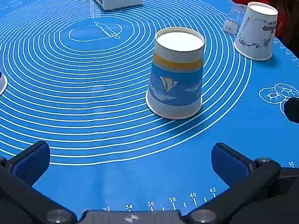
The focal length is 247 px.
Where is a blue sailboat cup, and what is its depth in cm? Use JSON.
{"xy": [177, 78], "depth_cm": 24.7}
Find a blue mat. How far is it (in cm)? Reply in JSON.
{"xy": [99, 176], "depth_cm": 22.2}
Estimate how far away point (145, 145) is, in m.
0.250
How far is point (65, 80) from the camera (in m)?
0.338
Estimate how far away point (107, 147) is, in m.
0.250
